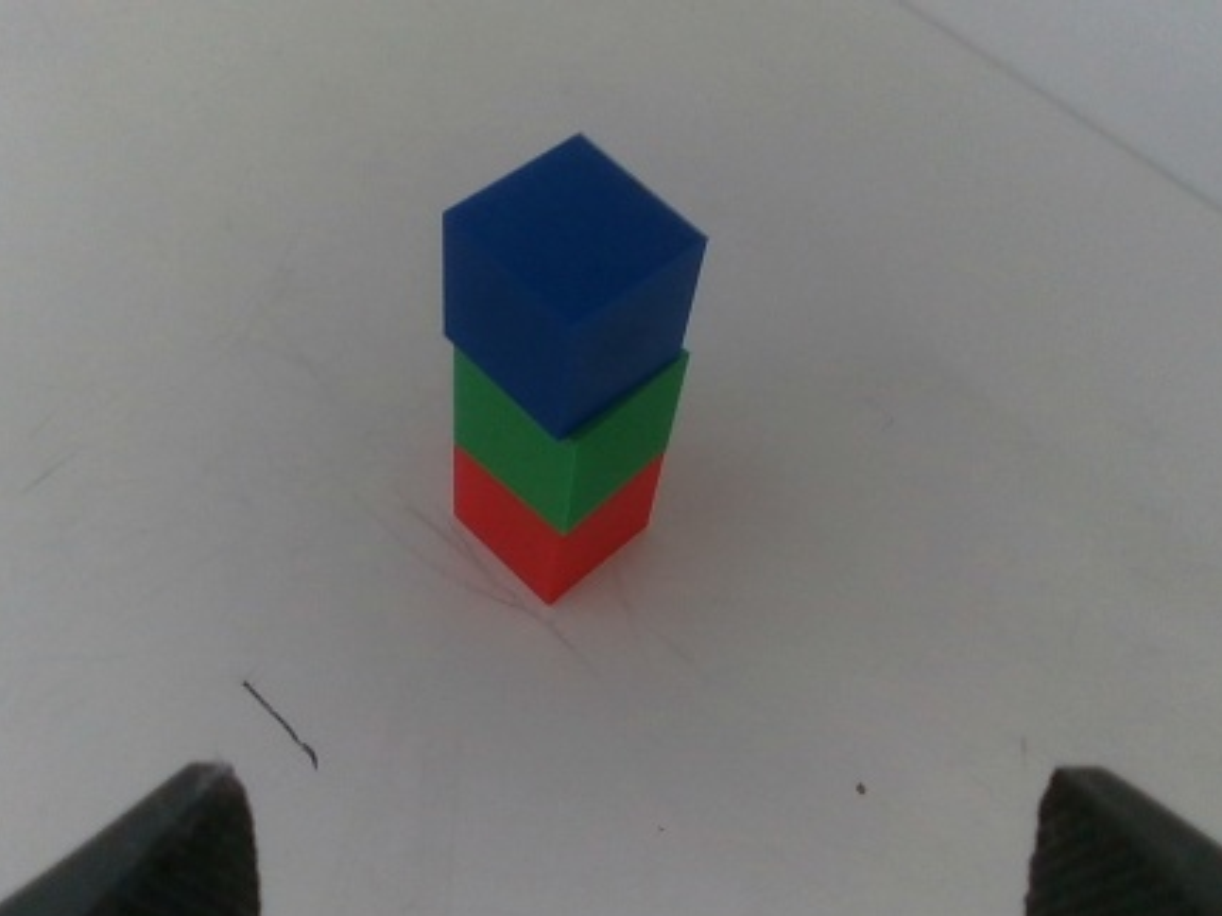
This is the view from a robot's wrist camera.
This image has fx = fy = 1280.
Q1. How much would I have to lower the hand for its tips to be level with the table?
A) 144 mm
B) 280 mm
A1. B

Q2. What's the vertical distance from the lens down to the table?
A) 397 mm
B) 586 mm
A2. A

